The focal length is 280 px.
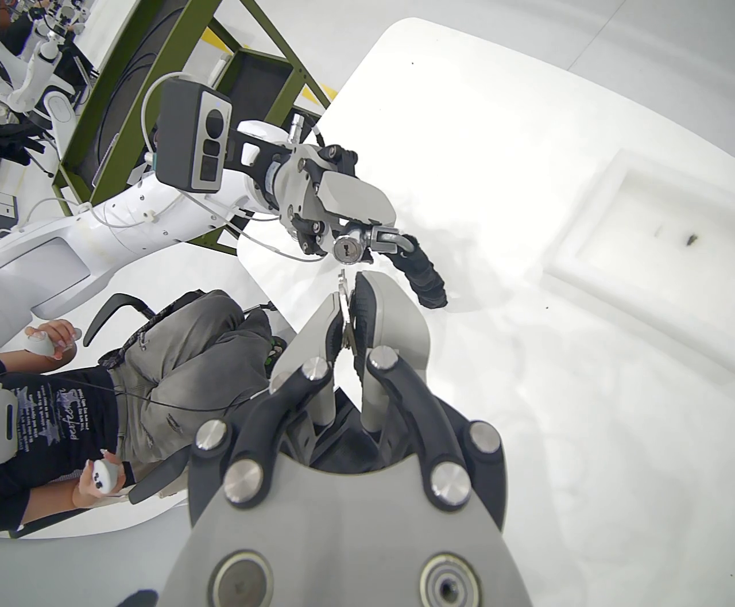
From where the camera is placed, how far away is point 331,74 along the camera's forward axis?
132.6 cm

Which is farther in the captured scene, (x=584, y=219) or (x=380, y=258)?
(x=380, y=258)

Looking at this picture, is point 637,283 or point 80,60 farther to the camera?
point 80,60

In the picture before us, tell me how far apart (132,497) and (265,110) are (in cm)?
120.1

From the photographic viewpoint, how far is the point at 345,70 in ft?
4.225

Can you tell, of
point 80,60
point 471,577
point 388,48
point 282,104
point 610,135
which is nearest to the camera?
point 471,577

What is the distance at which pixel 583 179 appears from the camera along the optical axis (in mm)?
348

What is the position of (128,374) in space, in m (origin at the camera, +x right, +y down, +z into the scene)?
(-0.659, 0.234, 0.777)

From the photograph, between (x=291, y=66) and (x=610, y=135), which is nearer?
(x=610, y=135)

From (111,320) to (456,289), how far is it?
2361 mm

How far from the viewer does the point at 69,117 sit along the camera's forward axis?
5.008 feet

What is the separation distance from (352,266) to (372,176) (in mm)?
167

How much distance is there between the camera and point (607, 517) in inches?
11.73

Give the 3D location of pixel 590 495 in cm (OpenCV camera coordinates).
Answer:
(29.7, 25.2, 30.9)

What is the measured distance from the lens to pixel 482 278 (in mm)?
395

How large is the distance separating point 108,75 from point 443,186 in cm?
102.2

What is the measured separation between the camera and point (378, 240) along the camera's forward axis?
0.178m

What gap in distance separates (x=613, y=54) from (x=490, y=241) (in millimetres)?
1113

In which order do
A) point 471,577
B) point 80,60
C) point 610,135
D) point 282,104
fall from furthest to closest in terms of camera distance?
1. point 80,60
2. point 282,104
3. point 610,135
4. point 471,577

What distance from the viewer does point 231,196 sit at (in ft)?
1.003

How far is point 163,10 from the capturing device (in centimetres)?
70.5

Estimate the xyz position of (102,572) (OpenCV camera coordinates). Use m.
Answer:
(-0.212, 0.235, 0.200)

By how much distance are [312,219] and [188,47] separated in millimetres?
725
